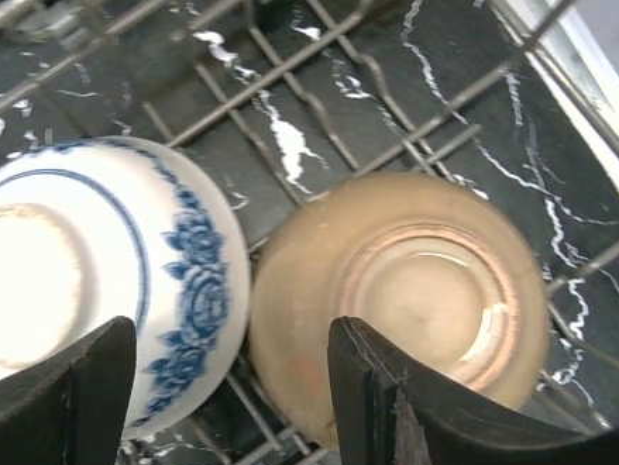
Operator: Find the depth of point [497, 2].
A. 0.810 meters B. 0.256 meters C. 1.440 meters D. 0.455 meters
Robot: B.
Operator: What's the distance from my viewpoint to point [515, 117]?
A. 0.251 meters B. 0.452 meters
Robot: A.
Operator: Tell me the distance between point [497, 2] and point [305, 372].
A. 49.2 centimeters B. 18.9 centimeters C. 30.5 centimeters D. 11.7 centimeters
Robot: B.
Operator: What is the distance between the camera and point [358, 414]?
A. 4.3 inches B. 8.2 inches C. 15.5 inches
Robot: A.
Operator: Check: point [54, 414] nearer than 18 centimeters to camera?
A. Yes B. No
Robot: A.
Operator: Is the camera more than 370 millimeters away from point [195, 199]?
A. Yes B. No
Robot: B.
